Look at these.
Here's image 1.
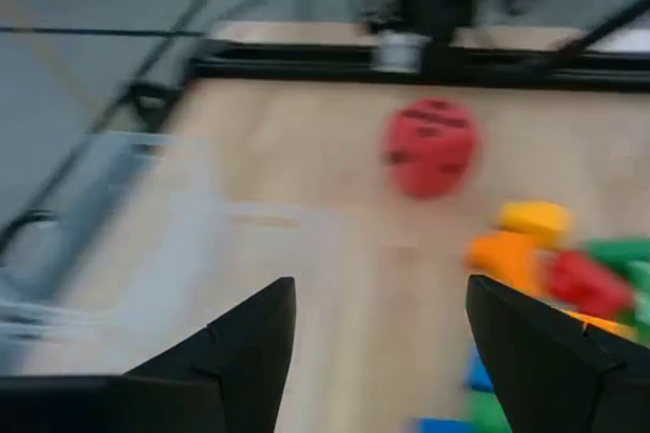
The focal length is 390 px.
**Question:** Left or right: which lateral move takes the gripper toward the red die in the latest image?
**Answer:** Right

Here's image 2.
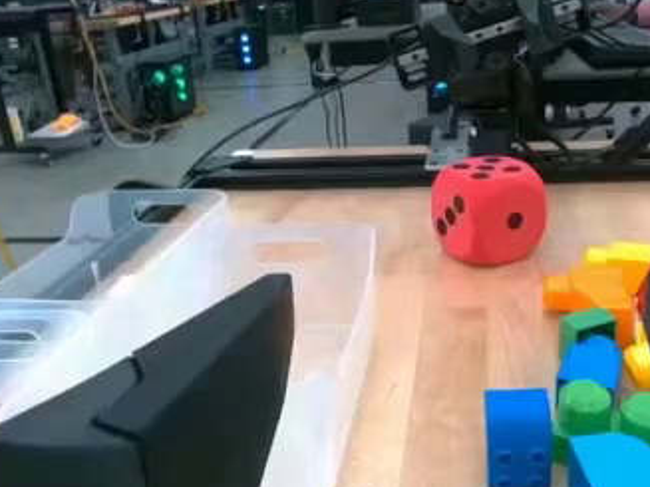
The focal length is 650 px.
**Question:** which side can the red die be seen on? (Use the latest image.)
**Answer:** Right

